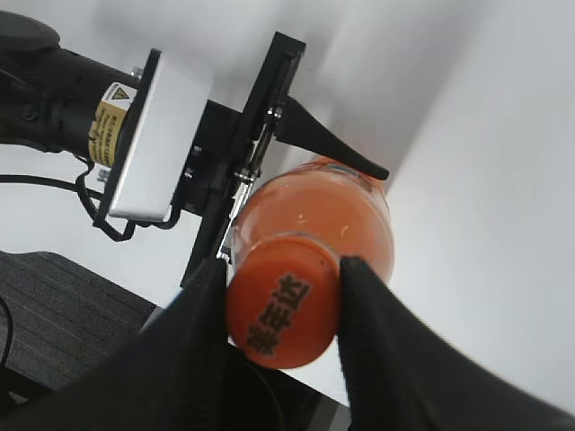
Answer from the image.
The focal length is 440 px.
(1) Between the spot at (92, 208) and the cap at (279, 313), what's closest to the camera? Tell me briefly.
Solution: The cap at (279, 313) is the nearer one.
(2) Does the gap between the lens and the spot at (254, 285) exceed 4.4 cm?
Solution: Yes.
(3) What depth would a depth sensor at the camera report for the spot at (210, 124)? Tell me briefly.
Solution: It's about 23.1 cm away.
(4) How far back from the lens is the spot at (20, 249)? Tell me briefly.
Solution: Looks like 40.9 cm.
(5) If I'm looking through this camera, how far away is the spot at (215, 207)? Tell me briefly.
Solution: The depth is 24.4 cm.
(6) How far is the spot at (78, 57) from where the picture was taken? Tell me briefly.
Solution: The depth is 24.7 cm.
